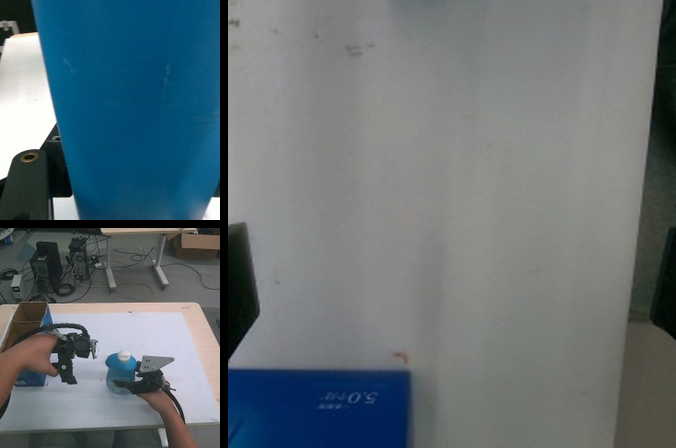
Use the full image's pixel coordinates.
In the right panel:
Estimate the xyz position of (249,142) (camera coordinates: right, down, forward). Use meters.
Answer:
(-0.116, -0.047, 0.221)

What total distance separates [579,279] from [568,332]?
0.122ft

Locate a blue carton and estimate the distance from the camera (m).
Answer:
[298, 411], 0.221 m

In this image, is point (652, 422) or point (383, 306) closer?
point (383, 306)

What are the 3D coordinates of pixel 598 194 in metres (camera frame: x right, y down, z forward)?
(0.084, -0.017, 0.244)

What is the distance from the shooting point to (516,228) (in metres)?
0.245

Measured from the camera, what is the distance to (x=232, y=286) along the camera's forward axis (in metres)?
0.081

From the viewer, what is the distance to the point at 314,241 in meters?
0.238

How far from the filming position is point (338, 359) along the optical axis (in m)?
0.259

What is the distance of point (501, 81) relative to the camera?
0.729 ft

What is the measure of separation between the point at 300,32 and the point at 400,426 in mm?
219

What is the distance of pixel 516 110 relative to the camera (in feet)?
0.746

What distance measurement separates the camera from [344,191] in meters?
0.231

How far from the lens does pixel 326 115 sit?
220mm

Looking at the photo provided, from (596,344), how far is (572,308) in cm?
3.1

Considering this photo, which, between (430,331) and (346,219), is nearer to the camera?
(346,219)

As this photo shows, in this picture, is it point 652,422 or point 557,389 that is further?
point 652,422

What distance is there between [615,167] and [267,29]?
8.13 inches
